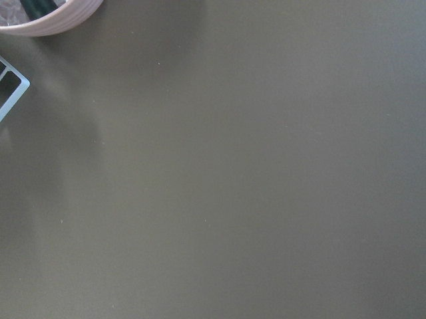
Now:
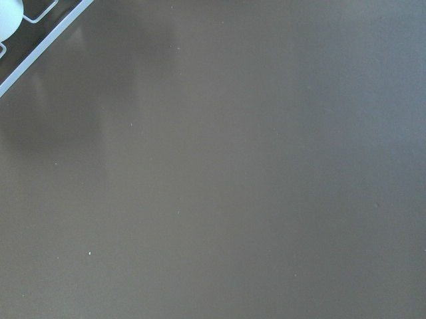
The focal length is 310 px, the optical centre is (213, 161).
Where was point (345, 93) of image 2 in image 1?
[278, 181]
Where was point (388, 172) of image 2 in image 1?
[332, 265]
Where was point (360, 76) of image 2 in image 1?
[294, 161]
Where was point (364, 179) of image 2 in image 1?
[305, 274]
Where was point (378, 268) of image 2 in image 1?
out of view
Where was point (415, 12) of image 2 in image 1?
[357, 81]
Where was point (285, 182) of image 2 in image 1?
[218, 280]
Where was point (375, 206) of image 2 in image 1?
[318, 302]
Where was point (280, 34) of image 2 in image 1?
[202, 123]
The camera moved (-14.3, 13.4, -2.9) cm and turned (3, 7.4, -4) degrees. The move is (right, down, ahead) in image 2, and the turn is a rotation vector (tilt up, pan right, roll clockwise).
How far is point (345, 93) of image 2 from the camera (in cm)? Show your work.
Same point in image 1: (278, 181)
Lens distortion: small
With the camera's turn undone = (278, 181) rotated by (-3, -7.4, 4) degrees = (235, 200)
Parallax in x = 235 − 345 = -110 px
Pixels from centre = 235 − 213 = 22 px
Depth = (focal length × move right − pixels from centre × move ahead) ÷ parallax = (310 × (-14.3) − 22 × (-2.9)) ÷ (-110) = (-4433 − (-63.8)) ÷ (-110) = -4369.2 ÷ (-110) = 39.7 cm
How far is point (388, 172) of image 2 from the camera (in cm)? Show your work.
Same point in image 1: (332, 265)
Lens distortion: small
With the camera's turn undone = (332, 265) rotated by (-3, -7.4, 4) degrees = (282, 286)
Parallax in y = 286 − 172 = 114 px
Pixels from centre = 286 − 161 = 125 px
Depth = (focal length × move down − pixels from centre × move ahead) ÷ parallax = (310 × 13.4 − 125 × (-2.9)) ÷ 114 = (4154 − (-362.5)) ÷ 114 = 4516.5 ÷ 114 = 39.6 cm
